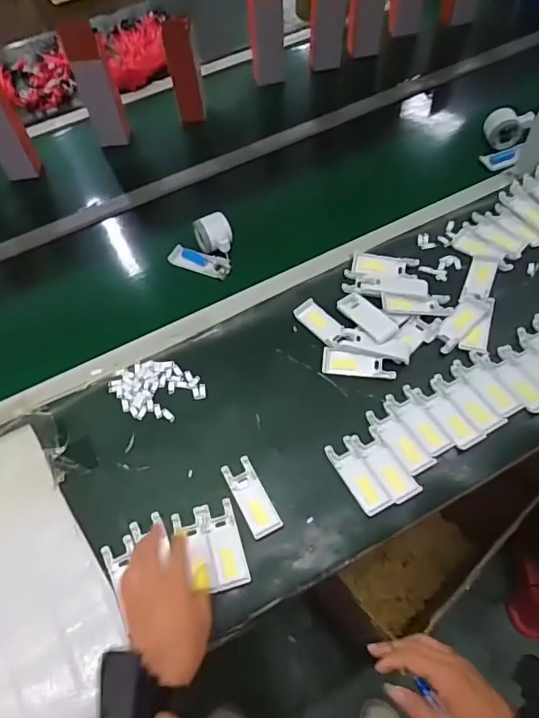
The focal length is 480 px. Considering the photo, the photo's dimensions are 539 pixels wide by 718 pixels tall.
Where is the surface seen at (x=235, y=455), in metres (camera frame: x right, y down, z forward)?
(-0.047, 0.133, 0.654)

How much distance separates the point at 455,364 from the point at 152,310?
939 millimetres

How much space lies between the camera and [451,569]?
119.2cm

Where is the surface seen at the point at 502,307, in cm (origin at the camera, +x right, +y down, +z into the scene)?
(35.5, -7.8, 75.3)

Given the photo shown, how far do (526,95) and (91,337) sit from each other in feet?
4.122

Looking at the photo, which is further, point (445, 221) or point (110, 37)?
point (110, 37)

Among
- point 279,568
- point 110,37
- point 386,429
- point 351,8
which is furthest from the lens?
point 110,37

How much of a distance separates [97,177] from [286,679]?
1.253 meters

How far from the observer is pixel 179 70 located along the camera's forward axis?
39.50 inches

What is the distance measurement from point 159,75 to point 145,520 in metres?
1.030

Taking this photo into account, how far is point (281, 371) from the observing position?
0.731 metres

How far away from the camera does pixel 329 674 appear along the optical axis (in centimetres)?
113.5

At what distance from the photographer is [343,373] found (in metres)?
0.716

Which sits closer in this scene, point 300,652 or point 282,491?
point 282,491

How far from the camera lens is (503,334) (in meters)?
0.730

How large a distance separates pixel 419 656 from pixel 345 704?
81.4 cm

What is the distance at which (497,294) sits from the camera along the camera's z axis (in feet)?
2.520

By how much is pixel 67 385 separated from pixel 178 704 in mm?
804

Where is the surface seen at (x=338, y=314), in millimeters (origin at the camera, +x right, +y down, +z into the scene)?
(107, -68, 763)

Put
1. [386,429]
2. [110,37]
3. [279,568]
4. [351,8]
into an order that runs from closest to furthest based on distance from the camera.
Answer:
1. [279,568]
2. [386,429]
3. [351,8]
4. [110,37]

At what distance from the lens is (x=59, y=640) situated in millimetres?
537

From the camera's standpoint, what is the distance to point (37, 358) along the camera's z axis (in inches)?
50.17

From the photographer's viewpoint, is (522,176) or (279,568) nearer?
(279,568)
